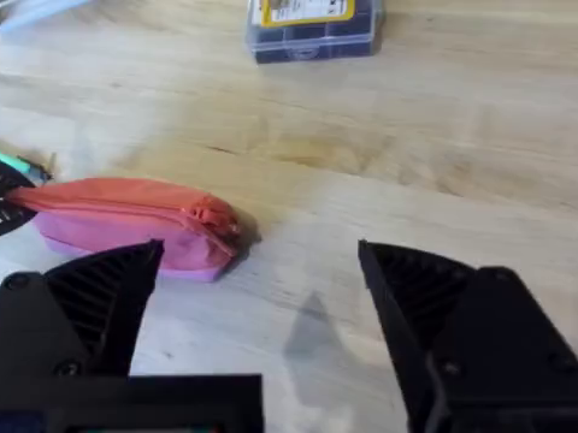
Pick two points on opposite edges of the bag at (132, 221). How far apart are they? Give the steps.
Actual size: about 21.3 cm
Endpoints: (8, 195), (236, 243)
Apparent size = sqrt((236 - 8)^2 + (243 - 195)^2) = 233 px
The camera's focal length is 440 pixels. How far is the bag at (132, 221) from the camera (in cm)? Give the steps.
Distance = focal length * actual size / apparent size = 440 * 21.3 / 233 = 40.2 cm
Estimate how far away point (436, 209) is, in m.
0.384
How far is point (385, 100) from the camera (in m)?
0.429
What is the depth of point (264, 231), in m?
0.425
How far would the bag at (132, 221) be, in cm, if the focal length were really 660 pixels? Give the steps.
Distance = focal length * actual size / apparent size = 660 * 21.3 / 233 = 60.3 cm
